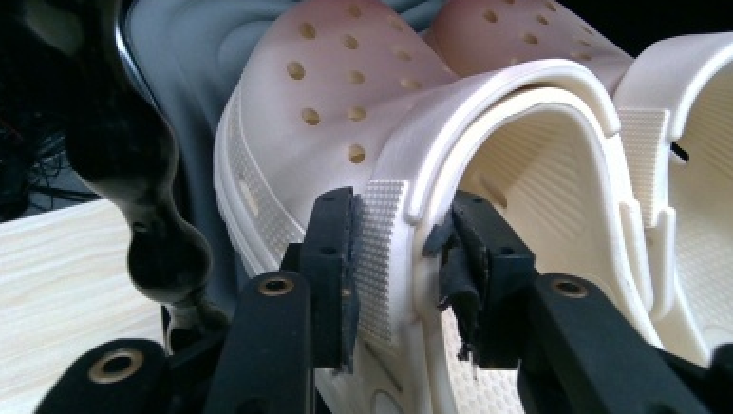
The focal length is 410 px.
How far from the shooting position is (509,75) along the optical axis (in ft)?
0.312

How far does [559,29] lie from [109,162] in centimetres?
20.3

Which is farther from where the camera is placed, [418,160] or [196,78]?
[196,78]

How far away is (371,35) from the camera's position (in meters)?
0.182

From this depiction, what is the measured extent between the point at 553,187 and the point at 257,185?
0.349 feet

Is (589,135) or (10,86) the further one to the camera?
(10,86)

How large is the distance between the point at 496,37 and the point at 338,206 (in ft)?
0.464

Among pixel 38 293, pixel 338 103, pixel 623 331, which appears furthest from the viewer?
pixel 38 293

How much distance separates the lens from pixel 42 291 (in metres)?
0.333

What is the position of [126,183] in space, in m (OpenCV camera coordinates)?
(-0.041, -0.004, 0.071)

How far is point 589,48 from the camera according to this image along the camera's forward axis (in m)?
0.191

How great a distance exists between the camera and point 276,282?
7.4cm

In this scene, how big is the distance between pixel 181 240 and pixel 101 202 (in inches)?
16.11

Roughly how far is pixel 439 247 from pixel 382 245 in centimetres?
1.2

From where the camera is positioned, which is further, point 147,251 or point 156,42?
point 156,42

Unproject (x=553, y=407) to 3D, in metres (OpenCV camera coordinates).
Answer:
(0.029, 0.031, 0.064)

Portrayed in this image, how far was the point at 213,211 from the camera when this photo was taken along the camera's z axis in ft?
0.653

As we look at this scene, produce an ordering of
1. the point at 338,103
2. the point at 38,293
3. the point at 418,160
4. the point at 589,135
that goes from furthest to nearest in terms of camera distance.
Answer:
the point at 38,293 > the point at 338,103 > the point at 589,135 > the point at 418,160

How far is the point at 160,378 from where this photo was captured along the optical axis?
0.058m

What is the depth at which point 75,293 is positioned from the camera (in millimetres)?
332

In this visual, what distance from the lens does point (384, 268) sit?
8.7cm

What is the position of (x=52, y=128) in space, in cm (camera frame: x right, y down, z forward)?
(-125.3, -31.4, 162.3)

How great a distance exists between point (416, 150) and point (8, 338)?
36.0 cm
